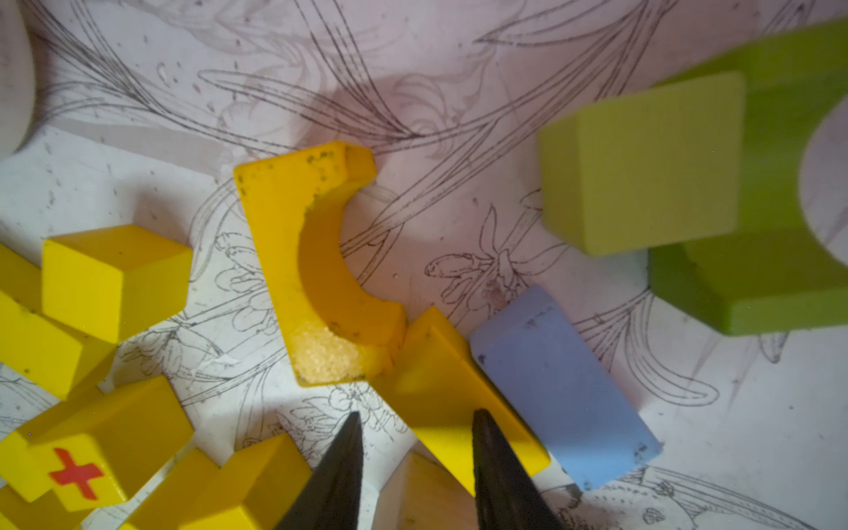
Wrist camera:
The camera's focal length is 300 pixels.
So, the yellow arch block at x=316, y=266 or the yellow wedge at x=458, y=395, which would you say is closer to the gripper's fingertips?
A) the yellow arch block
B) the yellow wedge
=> B
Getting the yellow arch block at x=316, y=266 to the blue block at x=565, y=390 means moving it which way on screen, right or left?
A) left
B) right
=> B
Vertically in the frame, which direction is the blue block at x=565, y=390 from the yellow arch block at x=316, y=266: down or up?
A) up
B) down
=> B
